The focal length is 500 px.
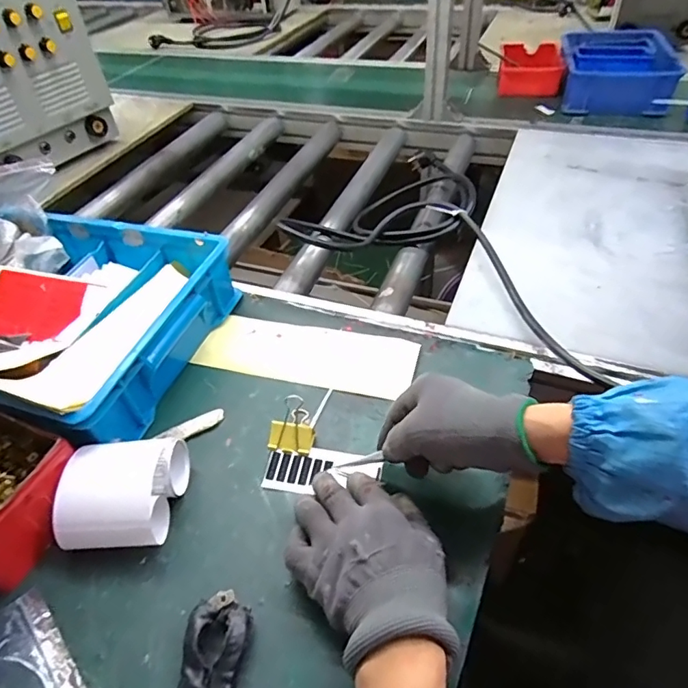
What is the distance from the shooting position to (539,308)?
0.604 metres

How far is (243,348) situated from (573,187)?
2.051 ft

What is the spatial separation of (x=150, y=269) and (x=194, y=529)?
32.2cm

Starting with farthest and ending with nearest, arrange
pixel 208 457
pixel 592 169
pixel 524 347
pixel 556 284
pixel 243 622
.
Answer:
pixel 592 169 > pixel 556 284 > pixel 524 347 > pixel 208 457 > pixel 243 622

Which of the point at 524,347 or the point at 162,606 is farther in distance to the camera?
the point at 524,347

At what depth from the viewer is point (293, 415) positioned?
1.631 feet

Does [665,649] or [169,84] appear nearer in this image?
[665,649]

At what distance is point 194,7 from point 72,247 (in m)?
1.604

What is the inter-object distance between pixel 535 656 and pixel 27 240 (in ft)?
3.774

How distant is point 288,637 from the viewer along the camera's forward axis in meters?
0.354

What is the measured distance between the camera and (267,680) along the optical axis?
33.7 cm

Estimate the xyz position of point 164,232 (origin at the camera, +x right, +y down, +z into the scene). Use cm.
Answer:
(-21.7, -13.4, 60.0)

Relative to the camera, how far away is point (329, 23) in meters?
1.899

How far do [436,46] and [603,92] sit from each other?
1.112ft

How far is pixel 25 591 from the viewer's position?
0.390 m

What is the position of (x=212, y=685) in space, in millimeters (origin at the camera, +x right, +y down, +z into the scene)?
(-87, 225, 327)

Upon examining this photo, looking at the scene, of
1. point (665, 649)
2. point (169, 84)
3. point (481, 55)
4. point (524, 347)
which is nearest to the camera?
point (524, 347)

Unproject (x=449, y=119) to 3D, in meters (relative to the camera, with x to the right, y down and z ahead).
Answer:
(0.221, -0.469, 1.038)

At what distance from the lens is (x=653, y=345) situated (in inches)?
22.15

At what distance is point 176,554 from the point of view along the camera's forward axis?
41.0cm

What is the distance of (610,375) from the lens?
1.767 ft

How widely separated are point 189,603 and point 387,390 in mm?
267

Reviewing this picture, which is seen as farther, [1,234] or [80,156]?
[80,156]
